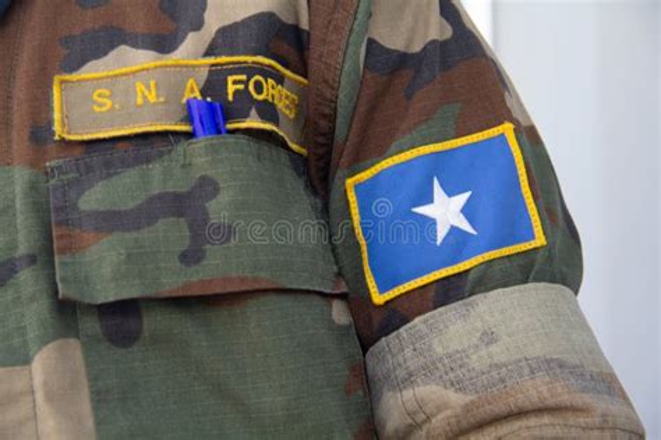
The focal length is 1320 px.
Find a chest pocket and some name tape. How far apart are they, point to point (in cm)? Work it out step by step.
Chest pocket: at (186, 222), depth ≈ 64.2 cm
Name tape: at (170, 92), depth ≈ 66.0 cm
Gap across the image ≈ 6.5 cm
Depth gap = 66.0 − 64.2 = 1.8 cm
Total distance = √(gap across the image² + depth gap²) = √(6.5² + 1.8²) = 6.7 cm
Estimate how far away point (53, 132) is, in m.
0.65
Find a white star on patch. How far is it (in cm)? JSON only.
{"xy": [446, 212], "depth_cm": 64.6}
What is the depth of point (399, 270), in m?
0.65
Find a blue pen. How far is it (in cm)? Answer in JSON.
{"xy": [205, 117], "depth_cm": 65.3}
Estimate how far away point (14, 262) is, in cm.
63.0
